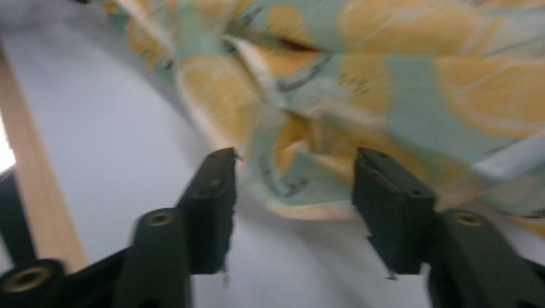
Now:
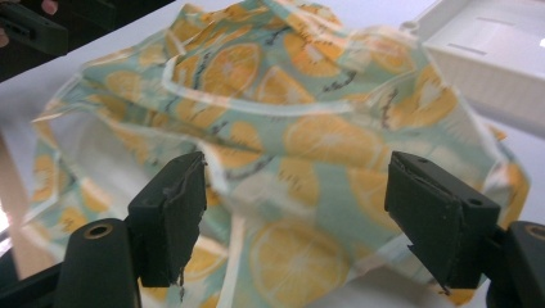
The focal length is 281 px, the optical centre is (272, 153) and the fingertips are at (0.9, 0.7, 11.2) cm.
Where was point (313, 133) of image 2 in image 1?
[381, 10]
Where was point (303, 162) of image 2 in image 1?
[371, 57]
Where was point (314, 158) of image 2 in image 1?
[384, 48]
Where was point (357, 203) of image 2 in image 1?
[447, 104]
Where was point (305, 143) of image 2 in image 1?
[368, 23]
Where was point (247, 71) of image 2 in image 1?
out of view
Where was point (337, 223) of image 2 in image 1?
[417, 134]
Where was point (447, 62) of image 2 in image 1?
out of view
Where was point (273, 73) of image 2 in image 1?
out of view
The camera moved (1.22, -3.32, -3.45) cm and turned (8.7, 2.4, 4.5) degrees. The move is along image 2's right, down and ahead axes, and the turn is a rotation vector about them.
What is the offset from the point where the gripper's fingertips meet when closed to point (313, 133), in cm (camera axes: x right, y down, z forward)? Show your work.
Match in image 1: (381, 10)
Lens distortion: small
Corrected for the turn = (381, 10) rotated by (-8.7, -2.4, -4.5) degrees = (352, 55)
Parallax in y = 55 - 133 = -78 px
Pixels from centre = 55 - 153 = -98 px
Depth = (focal length * move down - pixels from centre * move ahead) / parallax = (281 * (-3.32) - (-98) * (-3.45)) / (-78) = (-932.92 - 338.1) / (-78) = -1271.02 / (-78) = 16.3 cm
Right of the camera = (x - centre x) * depth / focal length = (313 - 272) * 16.3 / 281 = 2.4 cm
Down from the camera = (y - centre y) * depth / focal length = (133 - 153) * 16.3 / 281 = -1.2 cm
From the fingertips = (right, down, depth) - fingertips = (2.4, -1.2, 16.3) - (0.9, 0.7, 11.2) = (1.5, -1.9, 5.1) cm
Is that point where the fingertips would close? no
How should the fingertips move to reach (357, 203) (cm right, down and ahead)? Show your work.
Match in image 1: (447, 104)
Lens distortion: small
Corrected for the turn = (447, 104) rotated by (-8.7, -2.4, -4.5) degrees = (426, 135)
Parallax in x = 426 - 357 = 69 px
Pixels from centre = 426 - 272 = 154 px
Depth = (focal length * move right - pixels from centre * move ahead) / parallax = (281 * 1.22 - 154 * (-3.45)) / 69 = (342.82 - (-531.3)) / 69 = 874.12 / 69 = 12.7 cm
Right of the camera = (x - centre x) * depth / focal length = (357 - 272) * 12.7 / 281 = 3.8 cm
Down from the camera = (y - centre y) * depth / focal length = (203 - 153) * 12.7 / 281 = 2.3 cm
From the fingertips = (right, down, depth) - fingertips = (3.8, 2.3, 12.7) - (0.9, 0.7, 11.2) = (2.9, 1.6, 1.5) cm
Is that point where the fingertips would close? no
